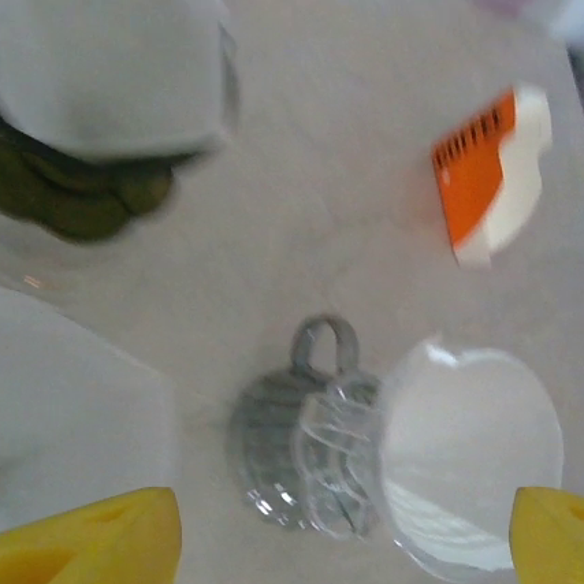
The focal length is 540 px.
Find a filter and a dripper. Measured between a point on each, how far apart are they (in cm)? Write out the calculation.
Filter: pixel (465, 456), depth ~ 28.2 cm
Dripper: pixel (307, 449), depth ~ 28.2 cm
Offset in the image plane ~ 8.3 cm
Depth offset = 28.2 - 28.2 = 0.0 cm
Straight-line distance = sqrt(offset in the image plane**2 + depth offset**2) = sqrt(8.3**2 + 0.0**2) = 8.3 cm
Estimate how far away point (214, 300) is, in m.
0.39
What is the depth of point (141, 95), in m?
0.20
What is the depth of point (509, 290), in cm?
56.9
